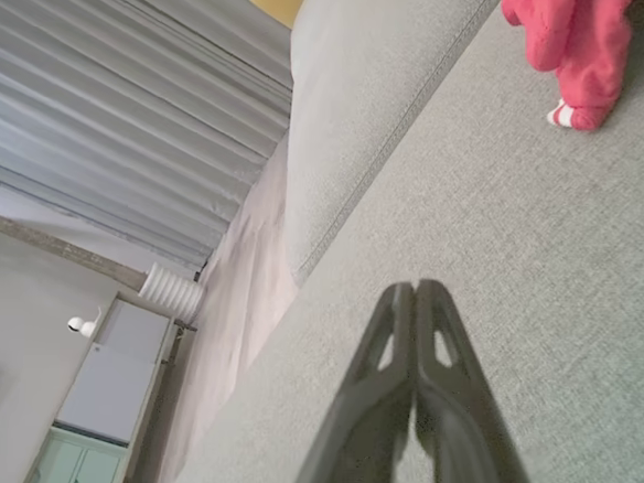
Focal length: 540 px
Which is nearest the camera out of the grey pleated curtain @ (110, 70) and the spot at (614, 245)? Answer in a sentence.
The spot at (614, 245) is in front.

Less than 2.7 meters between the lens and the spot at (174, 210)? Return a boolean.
False

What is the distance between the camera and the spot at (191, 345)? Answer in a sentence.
I'd say 3.25 meters.

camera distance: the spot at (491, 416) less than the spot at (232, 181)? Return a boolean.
True

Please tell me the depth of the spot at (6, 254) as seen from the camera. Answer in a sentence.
It's about 3.53 meters away.

